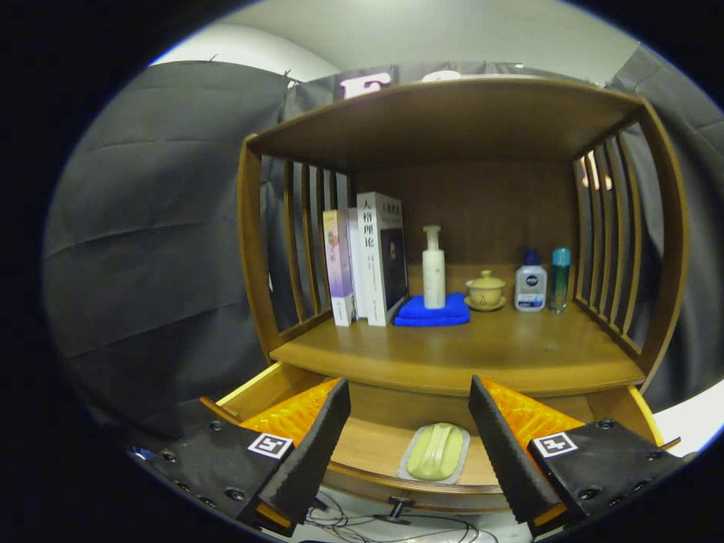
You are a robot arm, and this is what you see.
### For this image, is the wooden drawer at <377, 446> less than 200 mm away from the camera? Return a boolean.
False

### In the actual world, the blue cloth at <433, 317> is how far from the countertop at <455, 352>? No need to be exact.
Roughly 117 mm

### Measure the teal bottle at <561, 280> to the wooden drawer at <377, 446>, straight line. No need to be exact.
Roughly 452 mm

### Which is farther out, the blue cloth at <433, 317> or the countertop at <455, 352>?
The blue cloth

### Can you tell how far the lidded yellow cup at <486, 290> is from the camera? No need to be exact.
Roughly 439 mm

